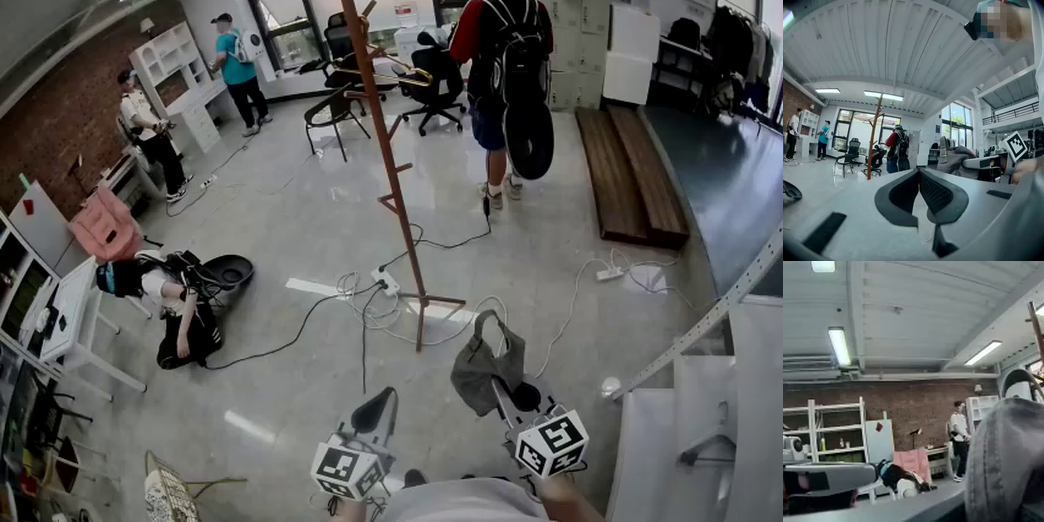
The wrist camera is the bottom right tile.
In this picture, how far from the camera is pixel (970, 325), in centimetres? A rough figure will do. 312 cm or so.
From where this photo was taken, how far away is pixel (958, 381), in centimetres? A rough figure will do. 521 cm, roughly.
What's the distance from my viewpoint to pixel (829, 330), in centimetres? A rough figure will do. Around 246 cm.
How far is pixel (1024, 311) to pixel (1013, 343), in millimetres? Approximately 1343 mm.
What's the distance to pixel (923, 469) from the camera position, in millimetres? It's about 3425 mm away.
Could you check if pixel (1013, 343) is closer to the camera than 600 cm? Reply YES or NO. YES
